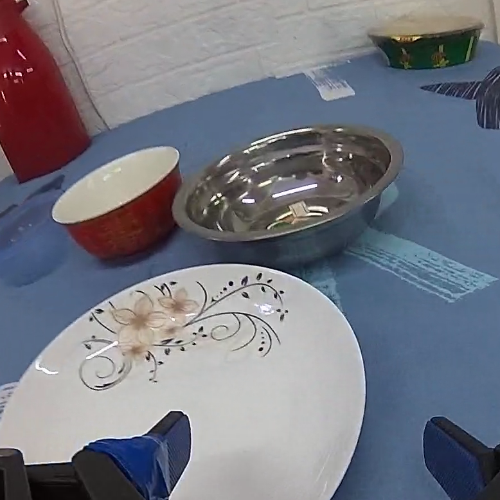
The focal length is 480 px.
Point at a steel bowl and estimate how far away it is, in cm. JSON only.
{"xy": [292, 196], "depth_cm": 32.7}
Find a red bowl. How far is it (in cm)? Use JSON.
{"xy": [117, 211], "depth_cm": 29.6}
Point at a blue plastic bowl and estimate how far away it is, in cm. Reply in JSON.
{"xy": [24, 245], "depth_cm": 33.5}
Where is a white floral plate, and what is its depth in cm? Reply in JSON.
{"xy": [242, 347], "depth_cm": 23.6}
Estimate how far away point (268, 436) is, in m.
0.197
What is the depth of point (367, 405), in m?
0.204
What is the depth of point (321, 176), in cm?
31.8
